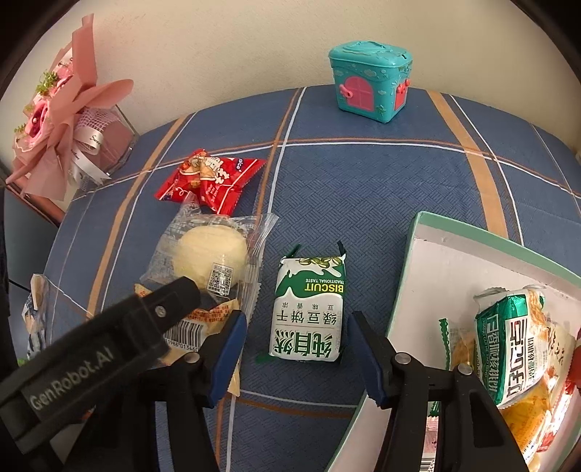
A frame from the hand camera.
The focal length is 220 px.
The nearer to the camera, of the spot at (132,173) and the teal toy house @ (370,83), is the teal toy house @ (370,83).
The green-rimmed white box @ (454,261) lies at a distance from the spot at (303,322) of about 11.8 cm.
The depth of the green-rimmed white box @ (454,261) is 13.3 cm.
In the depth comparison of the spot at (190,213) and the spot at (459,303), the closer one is the spot at (459,303).
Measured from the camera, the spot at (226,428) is 12.2 cm away.
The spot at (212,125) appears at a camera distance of 27.1 cm.
